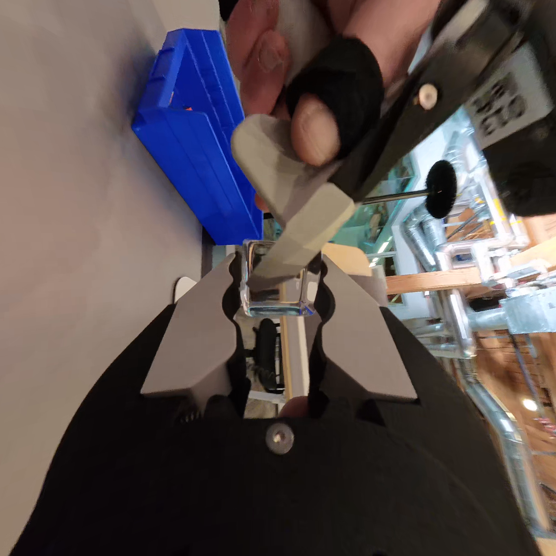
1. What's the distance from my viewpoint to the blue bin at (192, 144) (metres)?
0.30 m
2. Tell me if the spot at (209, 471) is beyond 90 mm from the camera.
No
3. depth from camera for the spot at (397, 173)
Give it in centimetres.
423 cm
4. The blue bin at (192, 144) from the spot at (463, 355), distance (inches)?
130 in
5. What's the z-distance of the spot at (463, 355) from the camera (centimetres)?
257 cm
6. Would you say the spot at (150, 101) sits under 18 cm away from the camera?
No
